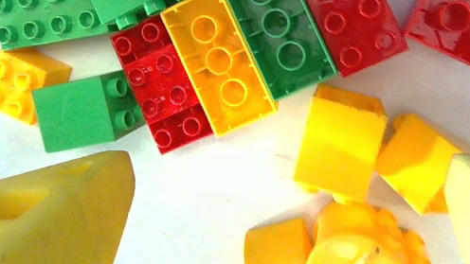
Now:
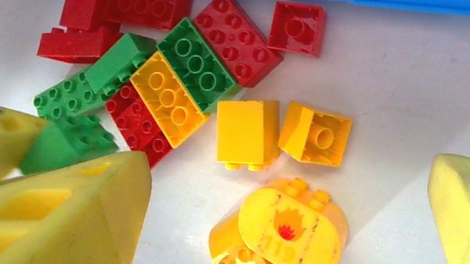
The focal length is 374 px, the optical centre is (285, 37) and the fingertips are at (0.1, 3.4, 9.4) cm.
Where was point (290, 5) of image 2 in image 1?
out of view
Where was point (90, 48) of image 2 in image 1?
out of view
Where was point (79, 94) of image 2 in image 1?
[70, 11]
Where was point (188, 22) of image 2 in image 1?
out of view
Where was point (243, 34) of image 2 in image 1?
out of view
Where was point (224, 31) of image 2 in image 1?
out of view
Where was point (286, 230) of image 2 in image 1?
out of view
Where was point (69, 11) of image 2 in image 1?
out of view
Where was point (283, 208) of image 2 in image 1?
out of view
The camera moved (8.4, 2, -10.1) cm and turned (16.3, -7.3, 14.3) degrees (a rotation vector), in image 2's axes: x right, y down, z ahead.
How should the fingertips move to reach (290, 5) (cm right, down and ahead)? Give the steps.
Match in image 1: out of view, so can't triangulate
Estimated depth ≈ 24.4 cm
Right of the camera = (x − centre x) × depth ÷ focal length = (290 − 285) × 24.4 ÷ 374 = 0.3 cm
Down from the camera = (y − centre y) × depth ÷ focal length = (5 − 37) × 24.4 ÷ 374 = -2.1 cm
From the fingertips = (right, down, depth) − fingertips = (0.3, -2.1, 24.4) − (0.1, 3.4, 9.4) = (0.2, -5.5, 15.0) cm
If I closed now, would that point be between the fingertips? no
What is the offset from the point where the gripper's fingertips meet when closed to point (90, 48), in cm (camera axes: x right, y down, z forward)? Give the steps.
Match in image 1: out of view, so can't triangulate
Estimated depth ≈ 27.7 cm
Right of the camera ≈ -14.6 cm
Down from the camera ≈ 0.8 cm
From the fingertips = (right, down, depth) − fingertips = (-14.6, 0.8, 27.7) − (0.1, 3.4, 9.4) = (-14.7, -2.6, 18.3) cm
If I closed now, would that point be between the fingertips? no
